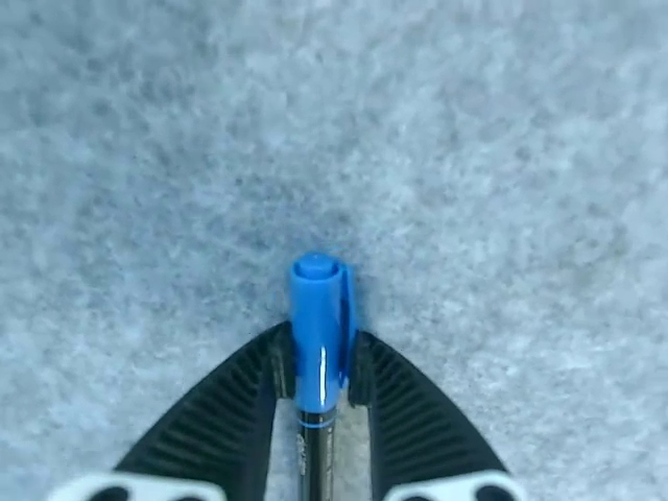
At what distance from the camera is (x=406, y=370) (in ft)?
0.34

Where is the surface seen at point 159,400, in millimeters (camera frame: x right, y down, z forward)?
(-56, 44, 140)

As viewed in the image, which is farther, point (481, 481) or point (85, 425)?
point (85, 425)

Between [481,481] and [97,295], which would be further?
[97,295]

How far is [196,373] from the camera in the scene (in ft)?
0.44

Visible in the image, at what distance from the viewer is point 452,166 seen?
106 millimetres

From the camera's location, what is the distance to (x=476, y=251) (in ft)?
0.38

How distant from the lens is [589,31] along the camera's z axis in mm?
92

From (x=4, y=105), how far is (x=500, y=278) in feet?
0.40

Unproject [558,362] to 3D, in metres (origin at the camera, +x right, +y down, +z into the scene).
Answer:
(0.057, 0.030, 0.128)

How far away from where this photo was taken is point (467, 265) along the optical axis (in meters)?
0.12

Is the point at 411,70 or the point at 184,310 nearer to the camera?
the point at 411,70

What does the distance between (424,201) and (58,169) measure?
0.282 feet

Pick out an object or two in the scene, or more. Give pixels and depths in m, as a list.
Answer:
- blue-capped pen (316, 304): 0.117 m

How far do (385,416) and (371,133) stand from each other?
0.197 feet

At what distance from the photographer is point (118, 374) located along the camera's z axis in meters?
0.14

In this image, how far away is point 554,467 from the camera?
0.14 metres
